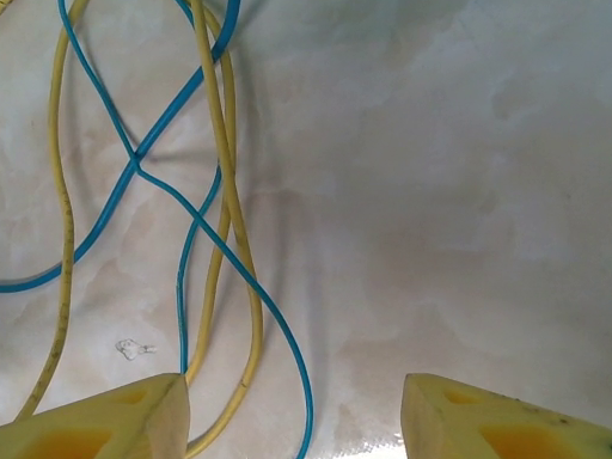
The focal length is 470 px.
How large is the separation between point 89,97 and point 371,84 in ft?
0.314

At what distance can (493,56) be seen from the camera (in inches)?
4.35

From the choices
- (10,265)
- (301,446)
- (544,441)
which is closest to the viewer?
(544,441)

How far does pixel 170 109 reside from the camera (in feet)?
0.465

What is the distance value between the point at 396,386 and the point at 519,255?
4.7 cm

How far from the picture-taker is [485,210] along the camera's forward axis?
11.4 centimetres

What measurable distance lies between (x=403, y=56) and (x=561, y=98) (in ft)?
0.123

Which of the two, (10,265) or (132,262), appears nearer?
(132,262)

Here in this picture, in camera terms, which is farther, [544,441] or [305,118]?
[305,118]

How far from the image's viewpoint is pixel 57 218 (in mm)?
164

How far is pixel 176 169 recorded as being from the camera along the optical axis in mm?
144

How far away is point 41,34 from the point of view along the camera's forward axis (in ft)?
0.521

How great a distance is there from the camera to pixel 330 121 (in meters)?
0.126

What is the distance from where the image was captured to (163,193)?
0.147 meters

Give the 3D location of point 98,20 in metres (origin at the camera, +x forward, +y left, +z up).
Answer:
(0.150, 0.068, 0.068)

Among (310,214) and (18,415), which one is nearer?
(310,214)

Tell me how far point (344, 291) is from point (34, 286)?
0.119m

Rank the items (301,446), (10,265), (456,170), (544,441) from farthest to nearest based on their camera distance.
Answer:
1. (10,265)
2. (301,446)
3. (456,170)
4. (544,441)

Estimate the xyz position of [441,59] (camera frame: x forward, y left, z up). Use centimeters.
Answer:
(11.4, -3.3, 4.2)

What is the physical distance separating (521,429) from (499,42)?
0.275 ft

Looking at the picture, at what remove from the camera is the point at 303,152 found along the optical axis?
0.424ft

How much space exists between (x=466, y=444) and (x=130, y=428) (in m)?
0.048

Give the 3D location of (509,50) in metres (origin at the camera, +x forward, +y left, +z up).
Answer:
(0.109, -0.047, 0.042)
